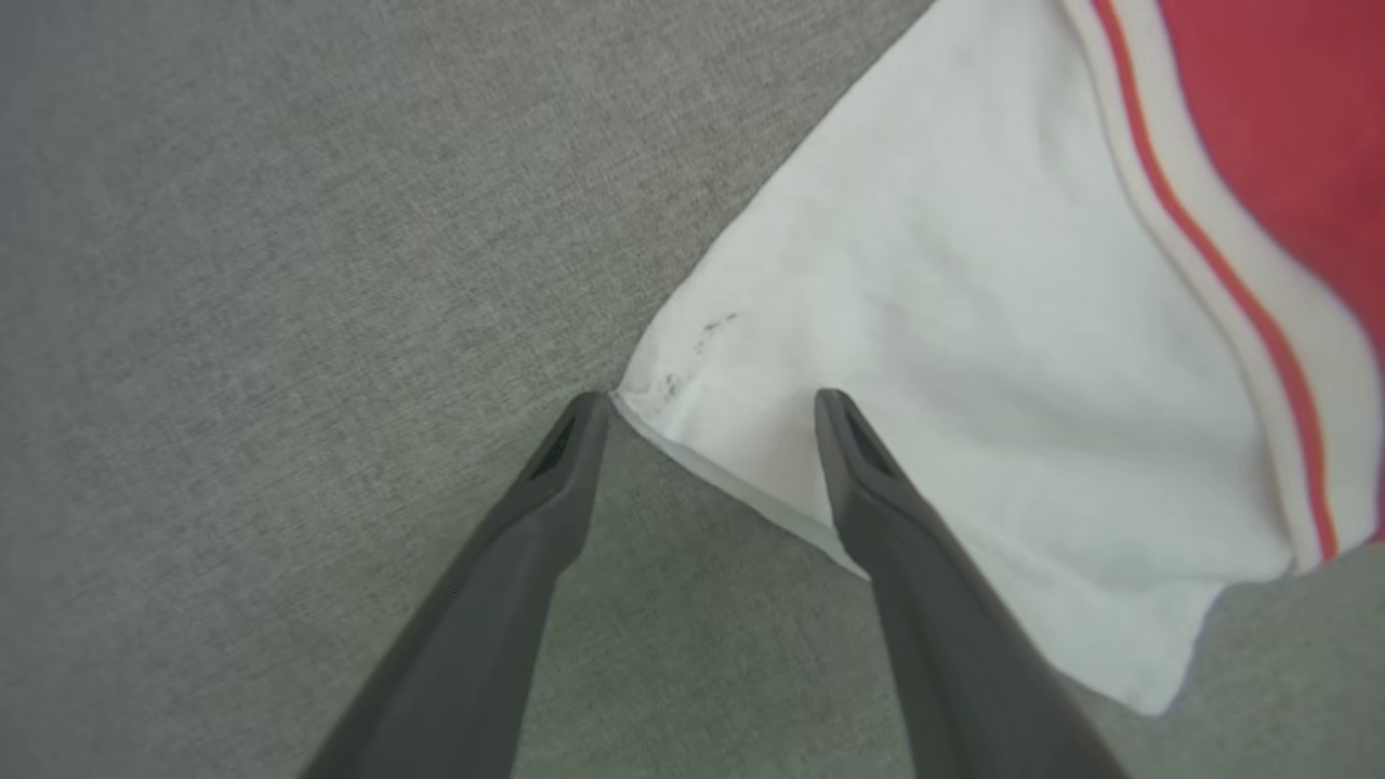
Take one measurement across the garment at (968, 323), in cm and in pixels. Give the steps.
True size: about 13.4 cm
Edges: (787, 162), (1256, 580)
Apparent size = sqrt((1256 - 787)^2 + (580 - 162)^2) = 628 px
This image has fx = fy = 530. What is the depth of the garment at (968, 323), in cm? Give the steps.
Depth = focal length * true size / apparent size = 530 * 13.4 / 628 = 11.3 cm
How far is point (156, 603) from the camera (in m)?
0.12
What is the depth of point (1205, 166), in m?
0.11
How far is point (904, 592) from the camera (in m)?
0.07
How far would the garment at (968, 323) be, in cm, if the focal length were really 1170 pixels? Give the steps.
Depth = focal length * true size / apparent size = 1170 * 13.4 / 628 = 25.0 cm
